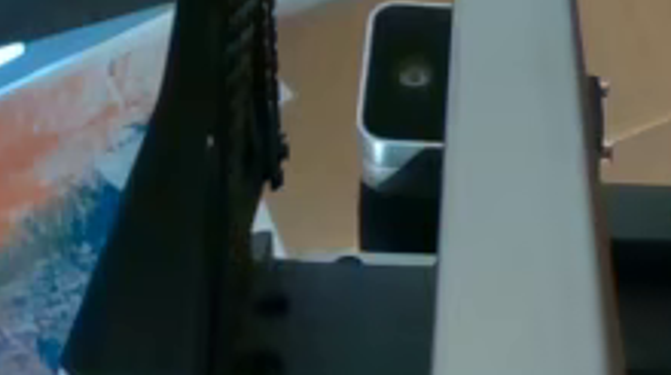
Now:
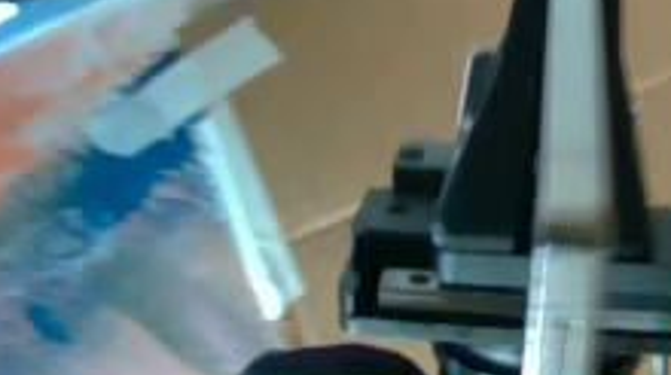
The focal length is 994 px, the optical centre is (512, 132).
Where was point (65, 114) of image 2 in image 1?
[78, 150]
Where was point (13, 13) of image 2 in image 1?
[27, 51]
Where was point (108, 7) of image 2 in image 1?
[120, 45]
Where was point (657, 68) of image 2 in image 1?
[662, 107]
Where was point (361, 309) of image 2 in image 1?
moved
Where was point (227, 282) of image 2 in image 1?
hidden
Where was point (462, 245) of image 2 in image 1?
moved
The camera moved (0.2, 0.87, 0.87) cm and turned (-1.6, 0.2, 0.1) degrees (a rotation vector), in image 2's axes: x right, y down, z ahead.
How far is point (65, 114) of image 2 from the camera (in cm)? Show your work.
Same point in image 1: (78, 150)
Lens distortion: small
Corrected for the turn = (78, 150) rotated by (1.6, -0.2, -0.1) degrees = (74, 123)
Parallax in x = 74 - 65 = 9 px, too small to triangulate
Depth ≈ 86.0 cm
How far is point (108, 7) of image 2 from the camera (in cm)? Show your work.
Same point in image 1: (120, 45)
Lens distortion: small
Corrected for the turn = (120, 45) rotated by (1.6, -0.2, -0.1) degrees = (115, 18)
Parallax in y = 18 - 7 = 11 px
Pixels from centre = 18 - 132 = -114 px
Depth = (focal length * move down - pixels from centre * move ahead) / parallax = (994 * 0.87 - (-114) * 0.87) / 11 = (864.78 - (-99.18)) / 11 = 963.96 / 11 = 87.6 cm
